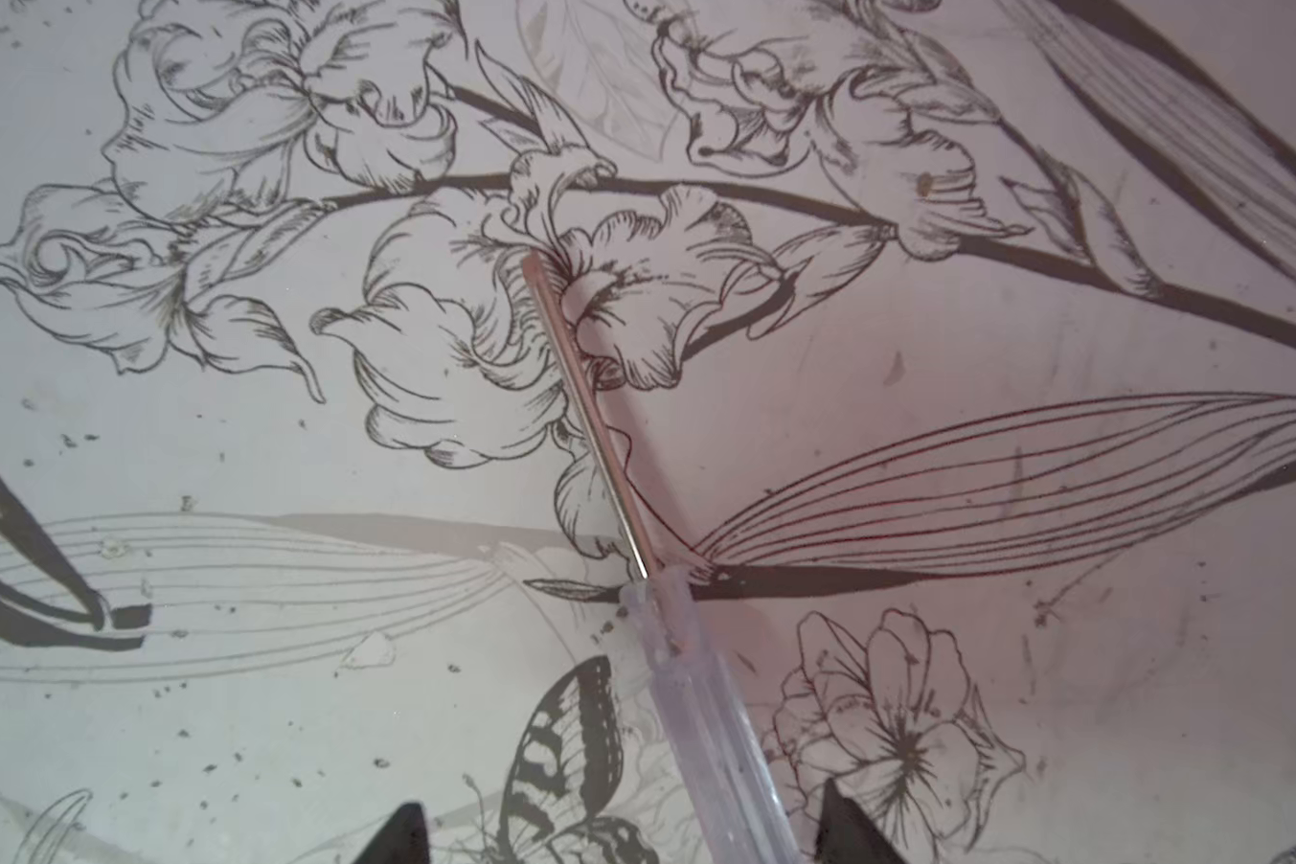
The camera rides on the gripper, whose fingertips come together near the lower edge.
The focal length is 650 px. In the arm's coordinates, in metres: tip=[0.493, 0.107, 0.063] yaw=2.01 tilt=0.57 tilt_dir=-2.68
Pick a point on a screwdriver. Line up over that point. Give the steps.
Screwdriver: at (715, 758)
Spot straight below the gripper: (616, 740)
Error right in the image ≈ 0.021 m
Error up in the image ≈ -0.001 m
Image right, in the arm's axes = (cos(yaw), sin(yaw)) = (cos(2.01), sin(2.01)) = (-0.425, 0.905)
Image up, in the arm's axes = (-sin(yaw), cos(yaw)) = (-0.905, -0.425)
Move = error right * image right + error up * image up = 0.021 * (-0.425, 0.905) + (-0.001) * (-0.905, -0.425) = (-0.008, 0.019) m
Target = tip + move = (0.493, 0.107) + (-0.008, 0.019) = (0.485, 0.126) m
Distance to move = sqrt((-0.008)^2 + 0.019^2) = 0.021 m
Already lined up (within 0.02 m)? 0.021 >= 0.02, so no
